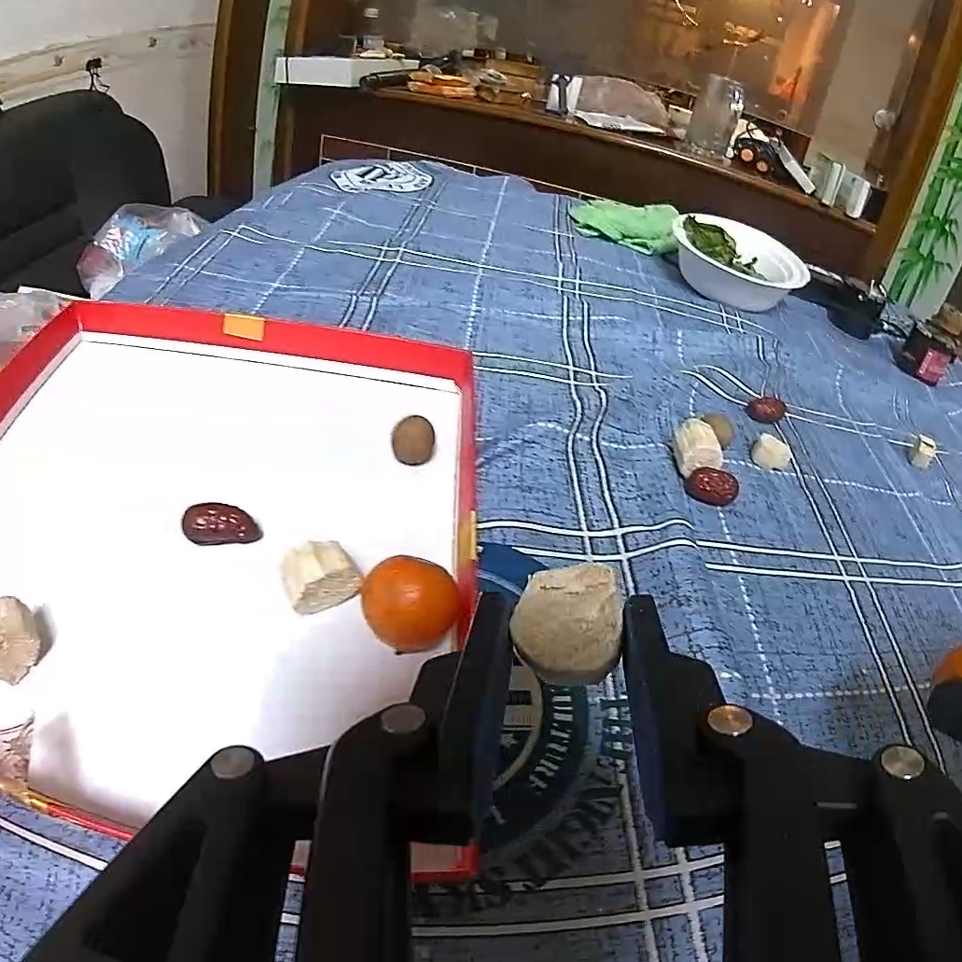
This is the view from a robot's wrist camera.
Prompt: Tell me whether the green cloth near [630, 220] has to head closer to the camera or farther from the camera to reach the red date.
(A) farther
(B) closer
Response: B

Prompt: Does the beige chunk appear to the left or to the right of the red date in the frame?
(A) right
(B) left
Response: A

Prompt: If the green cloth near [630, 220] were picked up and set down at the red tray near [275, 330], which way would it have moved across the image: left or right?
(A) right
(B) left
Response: B

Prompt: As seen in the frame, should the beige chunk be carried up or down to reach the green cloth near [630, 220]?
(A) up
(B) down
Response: A

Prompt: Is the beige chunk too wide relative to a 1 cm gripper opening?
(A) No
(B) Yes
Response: B

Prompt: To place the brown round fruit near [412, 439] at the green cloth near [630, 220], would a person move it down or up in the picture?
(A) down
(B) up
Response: B

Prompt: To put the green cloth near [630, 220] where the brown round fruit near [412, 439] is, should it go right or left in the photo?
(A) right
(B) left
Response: B

